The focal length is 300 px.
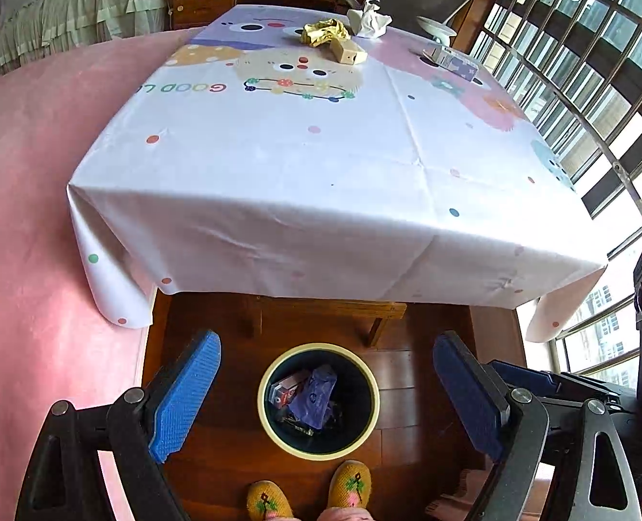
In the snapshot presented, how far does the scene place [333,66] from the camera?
1.170 feet

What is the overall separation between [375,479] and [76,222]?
35.67 inches

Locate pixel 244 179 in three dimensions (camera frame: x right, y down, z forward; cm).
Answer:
(-6.1, -6.4, 22.1)

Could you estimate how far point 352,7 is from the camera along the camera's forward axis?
1.023 meters

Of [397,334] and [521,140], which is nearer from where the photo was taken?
[521,140]

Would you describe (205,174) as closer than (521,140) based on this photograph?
Yes

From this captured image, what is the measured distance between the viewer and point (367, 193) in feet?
0.779

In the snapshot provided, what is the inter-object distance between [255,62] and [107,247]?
0.299 m

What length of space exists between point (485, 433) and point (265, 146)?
25.4 centimetres

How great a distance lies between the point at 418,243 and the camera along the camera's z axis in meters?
0.252

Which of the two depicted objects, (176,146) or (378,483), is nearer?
(176,146)

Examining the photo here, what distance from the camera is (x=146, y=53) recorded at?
1.862 feet

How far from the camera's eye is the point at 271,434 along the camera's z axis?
21.38 inches

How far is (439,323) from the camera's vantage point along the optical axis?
3.121ft

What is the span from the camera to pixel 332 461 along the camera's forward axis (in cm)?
69.4

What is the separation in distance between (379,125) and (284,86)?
12.1 centimetres

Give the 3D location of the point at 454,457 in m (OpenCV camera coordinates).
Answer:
(0.429, 0.642, 0.723)

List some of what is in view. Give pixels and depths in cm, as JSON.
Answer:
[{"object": "bin", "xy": [319, 401], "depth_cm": 66.5}]
